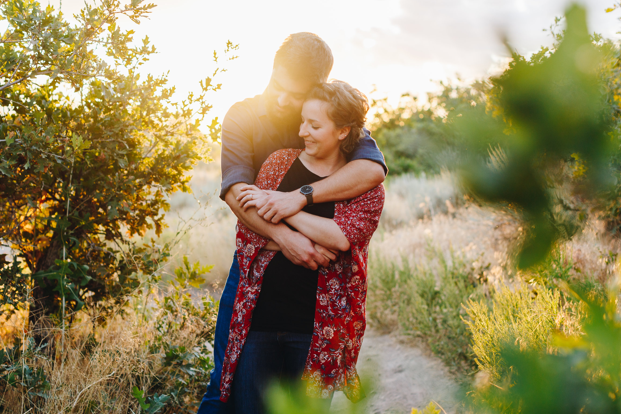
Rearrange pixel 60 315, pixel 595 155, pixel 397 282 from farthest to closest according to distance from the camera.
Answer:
pixel 397 282, pixel 60 315, pixel 595 155

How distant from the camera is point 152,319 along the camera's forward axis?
3.11 m

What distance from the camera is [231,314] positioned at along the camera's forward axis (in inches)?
69.8

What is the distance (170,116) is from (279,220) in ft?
5.03

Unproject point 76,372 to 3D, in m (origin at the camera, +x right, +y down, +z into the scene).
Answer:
(-1.28, 0.90, 2.21)

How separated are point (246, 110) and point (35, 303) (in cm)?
186

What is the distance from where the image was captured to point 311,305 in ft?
5.65

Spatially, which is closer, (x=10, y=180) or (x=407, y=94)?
(x=10, y=180)

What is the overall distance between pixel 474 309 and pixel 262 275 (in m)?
1.41

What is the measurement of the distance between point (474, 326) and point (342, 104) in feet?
5.33

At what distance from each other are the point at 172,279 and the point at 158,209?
2.14 ft

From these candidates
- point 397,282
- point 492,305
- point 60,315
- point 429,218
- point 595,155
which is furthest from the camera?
point 429,218

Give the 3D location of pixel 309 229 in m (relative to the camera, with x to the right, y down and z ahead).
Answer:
(-0.01, 0.09, 1.65)

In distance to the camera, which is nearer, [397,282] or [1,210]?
[1,210]

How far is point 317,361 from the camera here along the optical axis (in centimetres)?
165

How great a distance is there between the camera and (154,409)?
6.87ft

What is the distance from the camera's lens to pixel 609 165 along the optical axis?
0.78 metres

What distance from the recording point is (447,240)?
18.9 ft

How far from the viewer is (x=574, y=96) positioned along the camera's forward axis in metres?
0.74

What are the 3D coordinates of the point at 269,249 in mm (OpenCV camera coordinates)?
(-175, 181, 1744)

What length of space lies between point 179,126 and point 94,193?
717 mm

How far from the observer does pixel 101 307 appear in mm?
2742

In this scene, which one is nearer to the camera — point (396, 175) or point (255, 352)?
point (255, 352)
